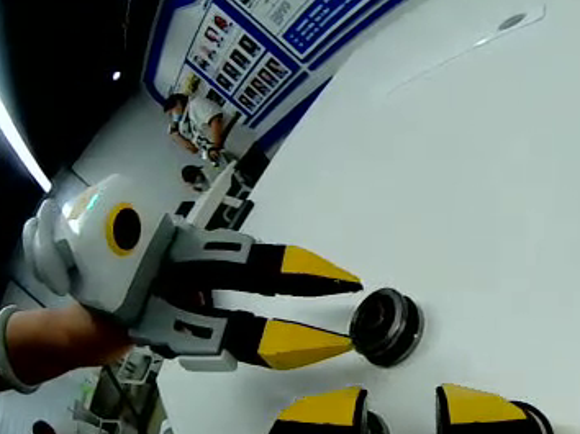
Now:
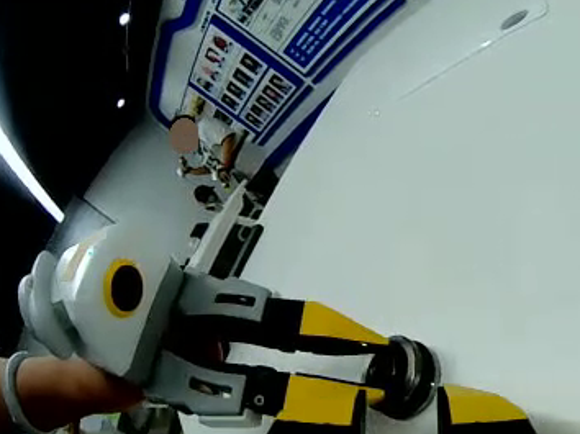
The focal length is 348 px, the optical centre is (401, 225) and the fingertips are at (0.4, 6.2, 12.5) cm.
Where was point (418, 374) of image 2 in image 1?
[403, 322]
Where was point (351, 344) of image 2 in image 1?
[326, 282]
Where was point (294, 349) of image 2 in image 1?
[274, 293]
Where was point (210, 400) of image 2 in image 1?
[191, 341]
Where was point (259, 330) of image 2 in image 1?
[243, 272]
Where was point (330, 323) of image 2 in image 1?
[308, 264]
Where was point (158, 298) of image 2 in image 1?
[153, 243]
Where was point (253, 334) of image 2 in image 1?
[236, 279]
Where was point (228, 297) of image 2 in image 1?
[216, 244]
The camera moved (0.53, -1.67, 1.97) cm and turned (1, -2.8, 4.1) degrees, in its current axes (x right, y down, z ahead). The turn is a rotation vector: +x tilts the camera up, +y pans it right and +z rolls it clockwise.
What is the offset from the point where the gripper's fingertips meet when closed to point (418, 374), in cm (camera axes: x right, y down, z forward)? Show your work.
Match in image 1: (403, 322)
Lens distortion: too large to triangulate
Depth: about 15.3 cm
Right of the camera: about 0.8 cm
Down from the camera: about 7.0 cm
Offset = (right, down, depth) - fingertips = (0.8, 7.0, 15.3) - (0.4, 6.2, 12.5) = (0.4, 0.8, 2.8) cm
Is that point where the fingertips would close? no
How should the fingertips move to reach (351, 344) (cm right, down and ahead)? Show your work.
Match in image 1: (326, 282)
Lens distortion: too large to triangulate
Depth: about 16.5 cm
Right of the camera: about -2.5 cm
Down from the camera: about 6.0 cm
Offset = (right, down, depth) - fingertips = (-2.5, 6.0, 16.5) - (0.4, 6.2, 12.5) = (-2.9, -0.2, 4.0) cm
Is that point where the fingertips would close? no
